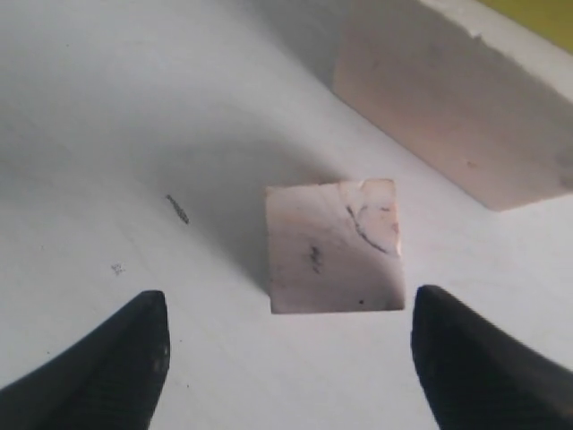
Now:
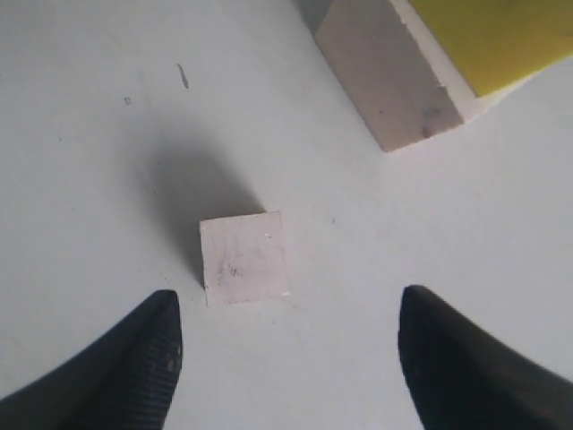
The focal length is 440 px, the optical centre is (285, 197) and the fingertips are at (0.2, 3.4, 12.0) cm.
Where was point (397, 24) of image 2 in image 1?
[462, 39]
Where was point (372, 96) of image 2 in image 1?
[449, 146]
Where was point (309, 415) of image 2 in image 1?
out of view
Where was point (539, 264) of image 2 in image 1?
out of view
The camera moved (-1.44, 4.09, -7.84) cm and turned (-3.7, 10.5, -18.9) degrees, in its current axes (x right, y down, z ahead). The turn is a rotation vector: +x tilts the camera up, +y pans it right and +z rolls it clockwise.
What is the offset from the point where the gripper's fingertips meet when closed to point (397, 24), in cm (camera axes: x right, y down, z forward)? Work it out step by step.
Same point in image 1: (462, 39)
Lens distortion: small
Corrected for the turn = (462, 39) rotated by (3.7, -10.5, 18.9) degrees = (421, 69)
Shift in y = 69 - 24 = 45 px
Pixels from centre = 69 - 197 = -128 px
Depth = (focal length * move down - pixels from centre * move ahead) / shift = (440 * 4.09 - (-128) * (-7.84)) / 45 = (1799.6 - 1003.52) / 45 = 796.08 / 45 = 17.7 cm
Right of the camera = (x - centre x) * depth / focal length = (397 - 285) * 17.7 / 440 = 4.5 cm
Down from the camera = (y - centre y) * depth / focal length = (24 - 197) * 17.7 / 440 = -7.0 cm
Offset = (right, down, depth) - fingertips = (4.5, -7.0, 17.7) - (0.2, 3.4, 12.0) = (4.3, -10.4, 5.7) cm
Between the fingers? no
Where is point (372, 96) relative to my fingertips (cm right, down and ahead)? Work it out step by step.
Same point in image 1: (449, 146)
Lens distortion: small
Corrected for the turn = (449, 146) rotated by (3.7, -10.5, 18.9) degrees = (376, 162)
Shift in y = 162 - 96 = 66 px
Pixels from centre = 162 - 197 = -35 px
Depth = (focal length * move down - pixels from centre * move ahead) / shift = (440 * 4.09 - (-35) * (-7.84)) / 66 = (1799.6 - 274.4) / 66 = 1525.2 / 66 = 23.1 cm
Right of the camera = (x - centre x) * depth / focal length = (372 - 285) * 23.1 / 440 = 4.6 cm
Down from the camera = (y - centre y) * depth / focal length = (96 - 197) * 23.1 / 440 = -5.3 cm
Offset = (right, down, depth) - fingertips = (4.6, -5.3, 23.1) - (0.2, 3.4, 12.0) = (4.4, -8.7, 11.1) cm
Between the fingers? no
